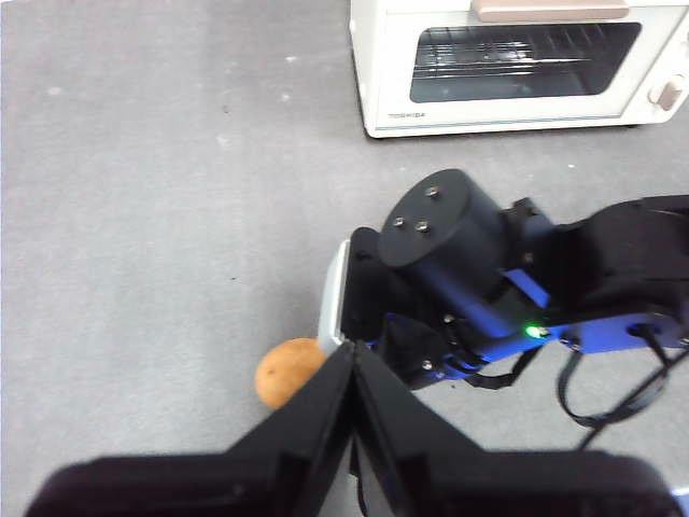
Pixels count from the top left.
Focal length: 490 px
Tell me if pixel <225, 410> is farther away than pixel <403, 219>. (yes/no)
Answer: yes
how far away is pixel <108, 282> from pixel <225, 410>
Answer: approx. 7 inches
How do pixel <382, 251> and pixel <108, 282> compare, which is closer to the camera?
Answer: pixel <382, 251>
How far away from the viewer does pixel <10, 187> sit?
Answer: approx. 21 inches
